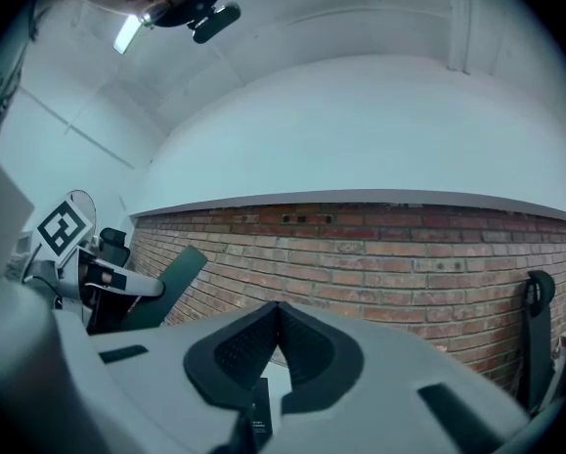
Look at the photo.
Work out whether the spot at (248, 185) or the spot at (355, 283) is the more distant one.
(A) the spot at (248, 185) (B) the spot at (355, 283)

(A)

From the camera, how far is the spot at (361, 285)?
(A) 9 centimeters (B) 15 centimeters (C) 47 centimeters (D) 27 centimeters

(C)

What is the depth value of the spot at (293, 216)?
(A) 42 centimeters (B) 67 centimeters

(B)

